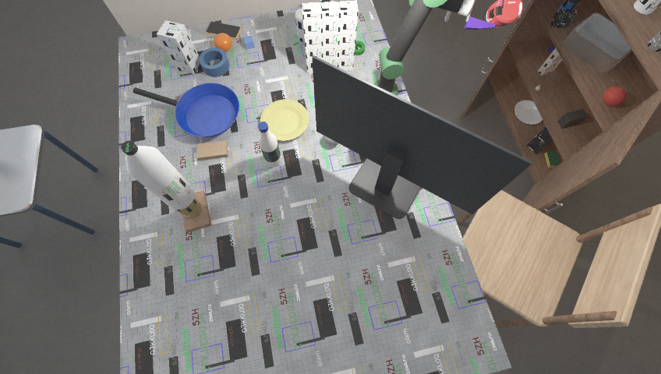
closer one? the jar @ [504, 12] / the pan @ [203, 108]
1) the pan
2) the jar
2
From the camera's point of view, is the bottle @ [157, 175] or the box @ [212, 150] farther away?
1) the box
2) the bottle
1
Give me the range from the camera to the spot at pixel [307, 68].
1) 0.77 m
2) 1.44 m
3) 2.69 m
2
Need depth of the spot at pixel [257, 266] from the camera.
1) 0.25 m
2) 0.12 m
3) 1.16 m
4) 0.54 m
3
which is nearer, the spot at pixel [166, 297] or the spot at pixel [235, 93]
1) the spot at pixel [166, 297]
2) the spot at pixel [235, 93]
1
